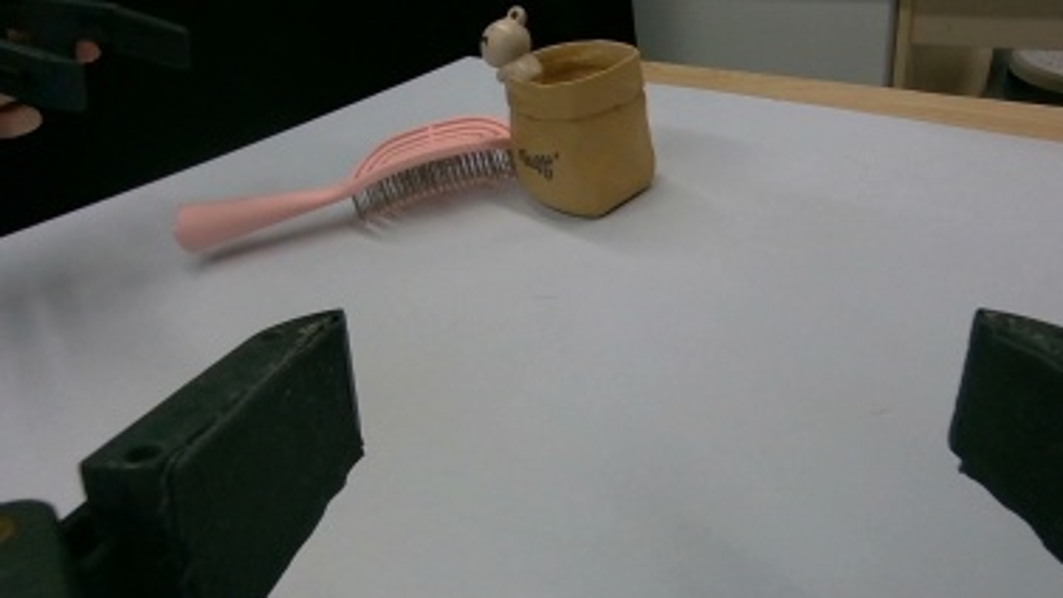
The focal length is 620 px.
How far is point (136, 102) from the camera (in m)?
1.06
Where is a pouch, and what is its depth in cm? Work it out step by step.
Position in the image: (576, 128)
Endpoints: (512, 138), (646, 121)
Size in pixels = √((646 - 512)² + (138 - 121)²) = 135 px
Real size ≈ 7.4 cm
Depth = focal length × real size / size in pixels = 620 × 7.4 / 135 = 34.0 cm
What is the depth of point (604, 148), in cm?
32.0
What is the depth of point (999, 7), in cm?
120.2
